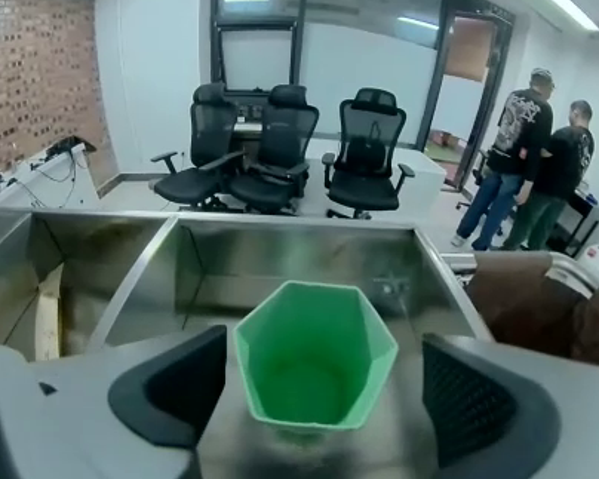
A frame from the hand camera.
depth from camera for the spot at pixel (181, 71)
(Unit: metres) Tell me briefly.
The spot at pixel (181, 71) sits about 1.85 m away.

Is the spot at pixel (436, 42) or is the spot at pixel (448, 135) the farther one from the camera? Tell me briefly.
The spot at pixel (448, 135).

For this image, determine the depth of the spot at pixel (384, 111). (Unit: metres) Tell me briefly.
Looks like 1.44 m.

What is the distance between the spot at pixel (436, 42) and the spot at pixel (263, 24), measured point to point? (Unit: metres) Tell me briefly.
Around 1.95 m.

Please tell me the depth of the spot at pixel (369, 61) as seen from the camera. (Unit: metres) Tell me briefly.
Estimated at 1.95 m.

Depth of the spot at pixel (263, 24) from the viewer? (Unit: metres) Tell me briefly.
That's 1.73 m.

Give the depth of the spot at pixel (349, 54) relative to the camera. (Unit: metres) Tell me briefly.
Maybe 1.92 m.

